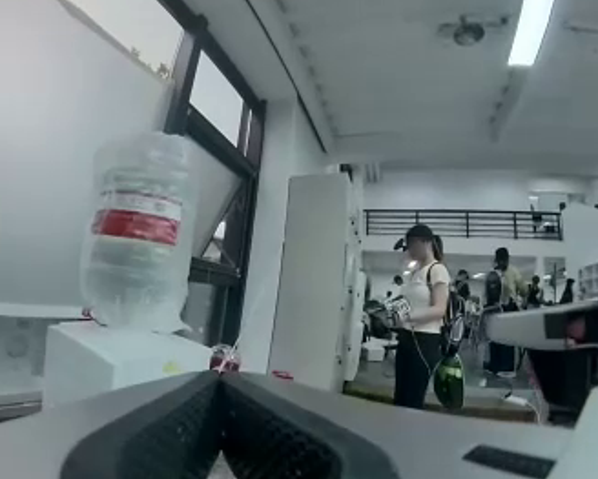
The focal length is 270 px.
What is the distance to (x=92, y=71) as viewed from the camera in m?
0.799

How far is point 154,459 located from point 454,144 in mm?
3676

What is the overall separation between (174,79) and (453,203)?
25.295 ft

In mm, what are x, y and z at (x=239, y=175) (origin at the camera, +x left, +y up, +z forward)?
(433, 487, 2020)

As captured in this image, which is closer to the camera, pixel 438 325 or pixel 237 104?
pixel 438 325

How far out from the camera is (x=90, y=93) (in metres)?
0.806

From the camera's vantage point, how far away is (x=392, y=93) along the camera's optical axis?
2.539 m

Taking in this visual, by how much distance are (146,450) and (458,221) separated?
8.393 m

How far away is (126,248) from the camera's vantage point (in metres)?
0.474

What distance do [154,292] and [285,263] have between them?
1.409 m

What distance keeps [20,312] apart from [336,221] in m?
1.755

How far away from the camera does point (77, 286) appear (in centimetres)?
81.0

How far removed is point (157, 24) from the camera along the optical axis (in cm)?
114.4

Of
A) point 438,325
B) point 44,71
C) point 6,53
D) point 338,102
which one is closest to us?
point 6,53

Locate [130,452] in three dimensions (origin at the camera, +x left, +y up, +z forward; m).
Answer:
(0.036, -0.052, 0.047)

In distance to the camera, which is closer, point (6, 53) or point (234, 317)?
point (6, 53)

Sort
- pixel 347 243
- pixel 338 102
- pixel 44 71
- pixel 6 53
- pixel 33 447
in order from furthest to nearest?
pixel 338 102 > pixel 347 243 > pixel 44 71 > pixel 6 53 > pixel 33 447

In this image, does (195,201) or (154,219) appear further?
(195,201)

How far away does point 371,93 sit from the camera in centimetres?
256.4

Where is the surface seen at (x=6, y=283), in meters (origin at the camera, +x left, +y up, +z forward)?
(0.907, -0.148, 0.550)

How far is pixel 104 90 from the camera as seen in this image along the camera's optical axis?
2.855 ft

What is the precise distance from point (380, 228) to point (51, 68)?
7705 mm

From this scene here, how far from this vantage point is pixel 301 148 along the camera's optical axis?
2416 mm
